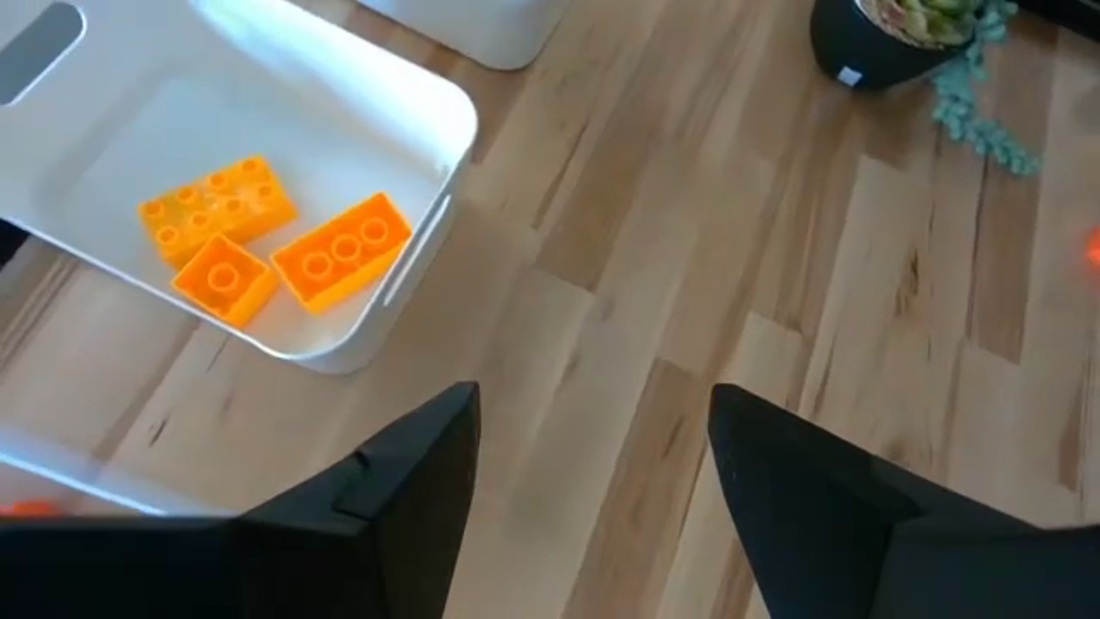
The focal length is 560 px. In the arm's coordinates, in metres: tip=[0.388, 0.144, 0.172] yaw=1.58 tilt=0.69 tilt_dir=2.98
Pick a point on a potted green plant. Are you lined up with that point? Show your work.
Potted green plant: pixel (894, 36)
Going straight down, the gripper lands at: (526, 470)
Error right in the image ≈ 0.210 m
Error up in the image ≈ 0.246 m
Image right, in the arm's axes = (cos(yaw), sin(yaw)) = (cos(1.58), sin(1.58)) = (-0.009, 1.000)
Image up, in the arm's axes = (-sin(yaw), cos(yaw)) = (-1.000, -0.009)
Move = error right × image right + error up × image up = 0.210 × (-0.009, 1.000) + 0.246 × (-1.000, -0.009) = (-0.248, 0.208) m
Goal = tip + move = (0.388, 0.144) + (-0.248, 0.208) = (0.140, 0.352) m
Length of the move = √((-0.248)² + 0.208²) = 0.324 m
Lined up (within 0.02 m)? 0.324 ≥ 0.02, so no
